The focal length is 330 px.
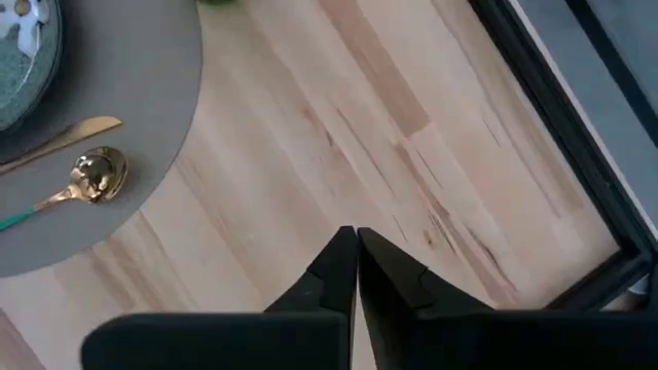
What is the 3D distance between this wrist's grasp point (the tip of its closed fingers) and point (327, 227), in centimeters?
19.2

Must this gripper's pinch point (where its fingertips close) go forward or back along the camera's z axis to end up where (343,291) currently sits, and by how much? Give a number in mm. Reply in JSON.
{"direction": "back", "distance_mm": 45}

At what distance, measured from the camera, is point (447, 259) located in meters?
0.311

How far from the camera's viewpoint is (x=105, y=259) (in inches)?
11.00

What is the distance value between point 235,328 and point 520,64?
365 millimetres

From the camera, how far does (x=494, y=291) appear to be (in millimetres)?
314

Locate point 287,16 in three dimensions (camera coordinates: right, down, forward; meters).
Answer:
(-0.036, -0.153, 0.301)

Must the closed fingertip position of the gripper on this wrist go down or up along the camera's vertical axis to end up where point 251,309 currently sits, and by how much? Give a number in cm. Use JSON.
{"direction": "down", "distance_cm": 9.1}

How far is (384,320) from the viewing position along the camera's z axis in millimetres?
76

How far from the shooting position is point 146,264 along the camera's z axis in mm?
283

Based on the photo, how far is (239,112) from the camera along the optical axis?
295mm

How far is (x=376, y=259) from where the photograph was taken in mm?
81

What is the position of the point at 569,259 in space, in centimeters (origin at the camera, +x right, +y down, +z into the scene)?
(23.8, 7.3, 32.4)

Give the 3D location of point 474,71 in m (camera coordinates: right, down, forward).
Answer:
(0.142, -0.109, 0.319)

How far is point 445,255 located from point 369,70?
0.611 ft

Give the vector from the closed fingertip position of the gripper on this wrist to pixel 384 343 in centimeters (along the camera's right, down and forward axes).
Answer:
(0.3, 1.8, -3.2)

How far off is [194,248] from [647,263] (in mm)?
418

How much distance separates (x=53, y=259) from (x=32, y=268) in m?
0.018

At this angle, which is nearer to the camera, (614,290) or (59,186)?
(59,186)

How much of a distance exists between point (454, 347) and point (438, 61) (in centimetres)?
31.8

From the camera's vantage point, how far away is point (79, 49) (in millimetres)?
282

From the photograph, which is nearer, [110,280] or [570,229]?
[110,280]

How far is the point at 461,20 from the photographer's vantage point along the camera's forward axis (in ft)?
1.046

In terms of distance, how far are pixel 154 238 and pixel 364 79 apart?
23.3 centimetres

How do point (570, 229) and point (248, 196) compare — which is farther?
point (570, 229)
